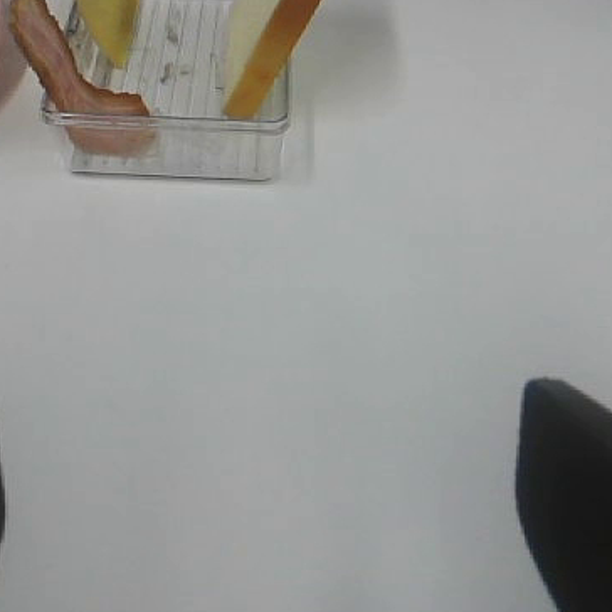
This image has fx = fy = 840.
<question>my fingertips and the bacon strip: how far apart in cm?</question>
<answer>36.2 cm</answer>
